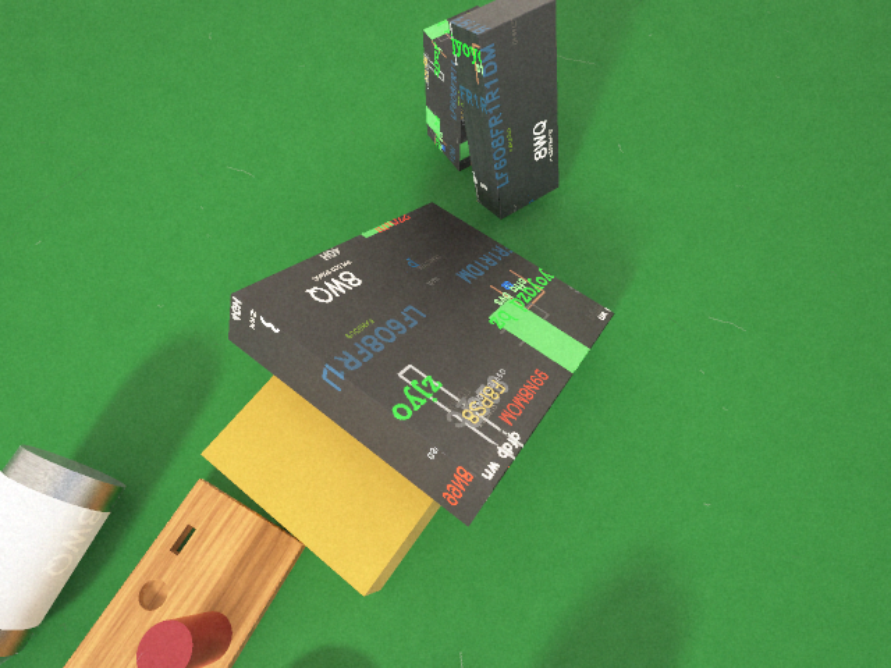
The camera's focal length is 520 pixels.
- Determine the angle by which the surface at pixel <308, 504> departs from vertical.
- 90 degrees
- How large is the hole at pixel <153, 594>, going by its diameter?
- 0.016 m
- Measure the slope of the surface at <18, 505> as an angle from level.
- 12 degrees
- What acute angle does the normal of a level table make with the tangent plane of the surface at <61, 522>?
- 35 degrees
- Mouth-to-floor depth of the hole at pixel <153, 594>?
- 0.005 m
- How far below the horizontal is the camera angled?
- 66 degrees
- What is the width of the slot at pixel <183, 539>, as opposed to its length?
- 0.006 m
